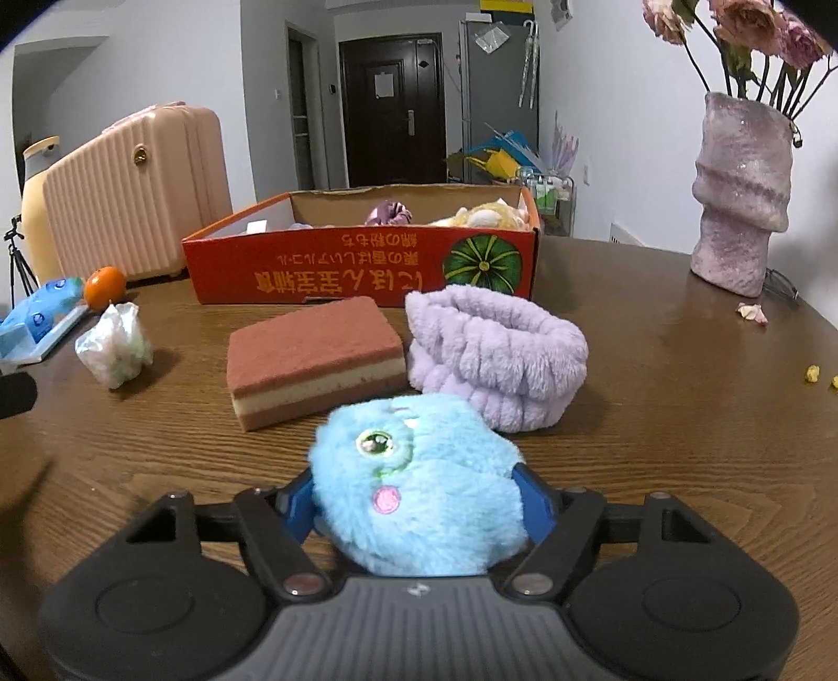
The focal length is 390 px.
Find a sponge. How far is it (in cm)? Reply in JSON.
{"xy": [309, 360], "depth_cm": 20.2}
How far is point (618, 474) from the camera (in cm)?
17.0
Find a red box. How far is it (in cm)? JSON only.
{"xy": [347, 259], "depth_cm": 29.7}
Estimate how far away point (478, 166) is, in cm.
246.3
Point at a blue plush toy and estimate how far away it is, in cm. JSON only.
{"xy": [417, 493], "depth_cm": 11.1}
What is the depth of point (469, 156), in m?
2.417
